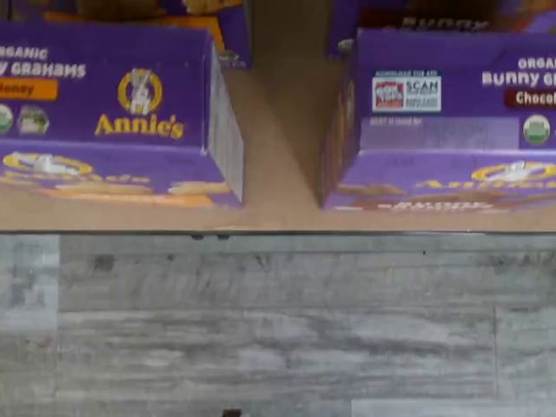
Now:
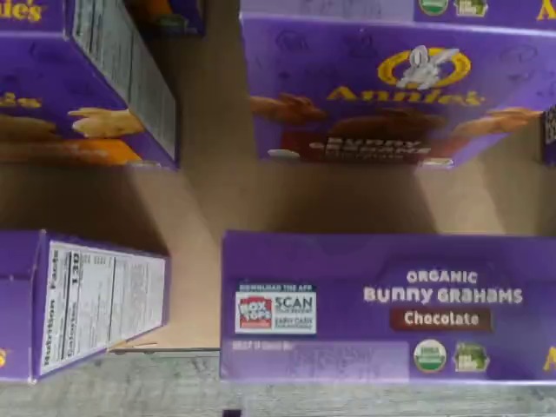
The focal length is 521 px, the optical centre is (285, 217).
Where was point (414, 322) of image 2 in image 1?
[524, 101]
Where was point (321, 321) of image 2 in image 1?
[445, 101]
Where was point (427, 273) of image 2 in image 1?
[535, 60]
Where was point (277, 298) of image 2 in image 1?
[408, 82]
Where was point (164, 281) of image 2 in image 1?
[243, 164]
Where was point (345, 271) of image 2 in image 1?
[464, 62]
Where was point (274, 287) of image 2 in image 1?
[406, 72]
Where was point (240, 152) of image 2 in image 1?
[306, 52]
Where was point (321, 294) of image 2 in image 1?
[445, 79]
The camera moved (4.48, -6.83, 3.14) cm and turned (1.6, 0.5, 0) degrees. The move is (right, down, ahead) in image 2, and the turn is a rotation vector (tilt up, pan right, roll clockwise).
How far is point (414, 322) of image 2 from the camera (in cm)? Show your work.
Same point in image 1: (524, 101)
Lens distortion: small
With the camera's turn undone = (524, 101) rotated by (-1.6, -0.5, 0) degrees = (517, 117)
Shift in y = 117 - 322 = -205 px
Pixels from centre = 117 - 217 = -100 px
Depth = (focal length · move down - pixels from centre · move ahead) / shift = (521 · (-6.83) - (-100) · 3.14) / (-205) = (-3558.43 - (-314)) / (-205) = -3244.43 / (-205) = 15.8 cm
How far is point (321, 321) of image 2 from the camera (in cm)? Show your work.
Same point in image 1: (445, 101)
Lens distortion: small
With the camera's turn undone = (445, 101) rotated by (-1.6, -0.5, 0) degrees = (439, 116)
Shift in y = 116 - 321 = -205 px
Pixels from centre = 116 - 217 = -101 px
Depth = (focal length · move down - pixels from centre · move ahead) / shift = (521 · (-6.83) - (-101) · 3.14) / (-205) = (-3558.43 - (-317.14)) / (-205) = -3241.29 / (-205) = 15.8 cm
